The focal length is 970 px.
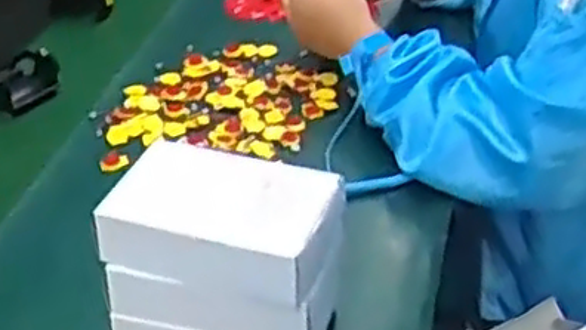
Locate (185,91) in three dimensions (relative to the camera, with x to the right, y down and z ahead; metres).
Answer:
(-0.109, -0.075, 0.982)

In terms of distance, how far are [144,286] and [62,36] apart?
605 mm

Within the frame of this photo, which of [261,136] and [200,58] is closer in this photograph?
[261,136]

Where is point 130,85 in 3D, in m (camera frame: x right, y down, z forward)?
(-0.167, -0.082, 0.999)

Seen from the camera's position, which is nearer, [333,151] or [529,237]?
[333,151]

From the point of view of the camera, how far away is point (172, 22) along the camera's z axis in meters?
1.119

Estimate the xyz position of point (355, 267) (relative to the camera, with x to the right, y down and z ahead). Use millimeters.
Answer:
(49, 80, 759)

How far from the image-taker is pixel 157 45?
1079mm

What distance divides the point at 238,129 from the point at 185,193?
29.5cm

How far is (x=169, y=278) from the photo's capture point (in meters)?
0.621

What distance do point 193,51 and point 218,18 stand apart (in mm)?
89

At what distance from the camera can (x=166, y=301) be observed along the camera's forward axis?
2.063 feet

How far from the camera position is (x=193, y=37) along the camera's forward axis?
1.084 metres

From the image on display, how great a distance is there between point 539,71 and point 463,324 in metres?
0.267

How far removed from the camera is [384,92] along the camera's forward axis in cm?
89.6

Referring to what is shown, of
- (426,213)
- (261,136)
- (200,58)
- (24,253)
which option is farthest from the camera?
(200,58)

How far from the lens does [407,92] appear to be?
874mm

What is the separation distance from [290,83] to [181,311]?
1.386 ft

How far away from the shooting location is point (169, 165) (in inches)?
25.31

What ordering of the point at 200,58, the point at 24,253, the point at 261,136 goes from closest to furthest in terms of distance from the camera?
the point at 24,253
the point at 261,136
the point at 200,58

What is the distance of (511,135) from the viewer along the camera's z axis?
80.3 centimetres

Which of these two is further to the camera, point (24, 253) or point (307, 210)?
point (24, 253)

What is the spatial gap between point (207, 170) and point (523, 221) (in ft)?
1.480
